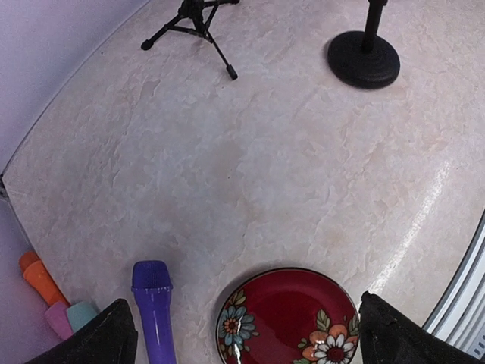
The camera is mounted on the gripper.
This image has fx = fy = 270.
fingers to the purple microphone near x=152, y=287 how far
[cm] 21 cm
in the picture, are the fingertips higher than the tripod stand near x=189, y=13 no
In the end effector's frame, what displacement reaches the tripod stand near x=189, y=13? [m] 0.08 m to the left / 0.16 m up / 0.34 m forward
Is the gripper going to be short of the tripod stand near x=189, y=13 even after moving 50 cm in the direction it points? no
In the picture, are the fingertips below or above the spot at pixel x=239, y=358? above
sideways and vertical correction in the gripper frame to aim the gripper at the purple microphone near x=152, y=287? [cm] 10 cm to the left / 13 cm down
